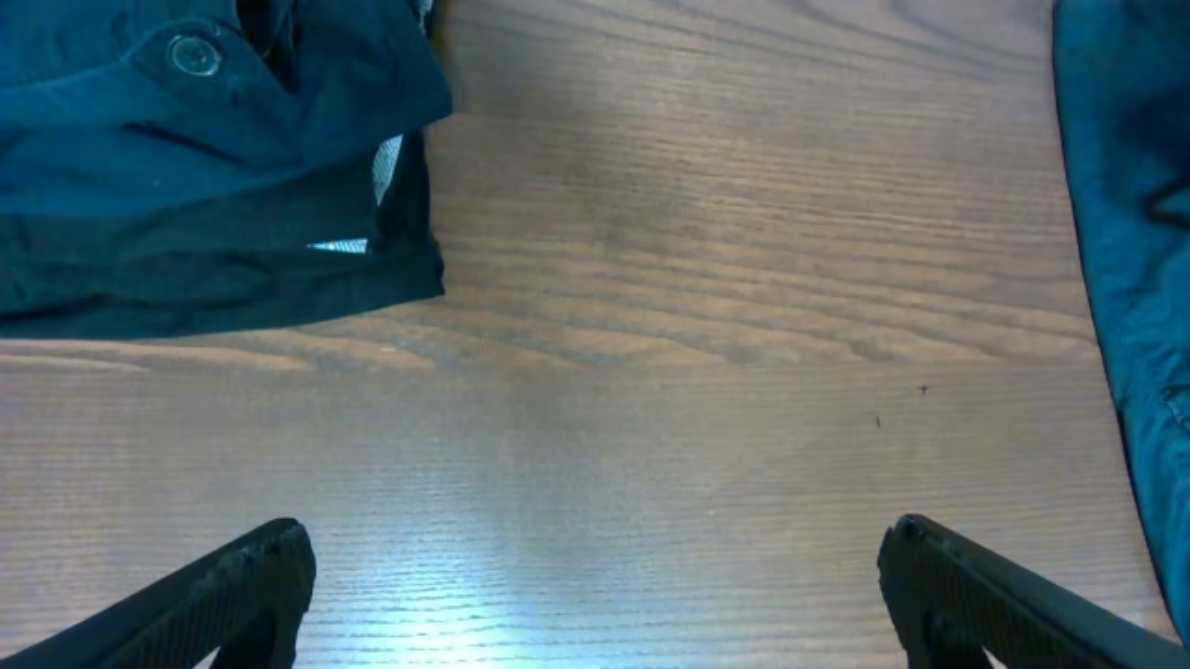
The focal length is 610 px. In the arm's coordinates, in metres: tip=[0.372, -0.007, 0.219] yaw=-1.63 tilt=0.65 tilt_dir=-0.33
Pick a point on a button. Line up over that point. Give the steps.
Button: pixel (196, 56)
Going straight down, the gripper lands at: (508, 468)
Offset right in the picture ~ -0.126 m
Offset up in the picture ~ 0.153 m
Picture right, in the arm's axes = (cos(yaw), sin(yaw)) = (cos(-1.63), sin(-1.63)) = (-0.059, -0.998)
Picture up, in the arm's axes = (-sin(yaw), cos(yaw)) = (0.998, -0.059)
Move = offset right * picture right + offset up * picture up = -0.126 * (-0.059, -0.998) + 0.153 * (0.998, -0.059) = (0.160, 0.117) m
Goal = tip + move = (0.372, -0.007) + (0.160, 0.117) = (0.532, 0.110) m
Distance to move = sqrt(0.160**2 + 0.117**2) = 0.198 m
Lined up before moving (within 0.02 m)? 0.198 >= 0.02, so no
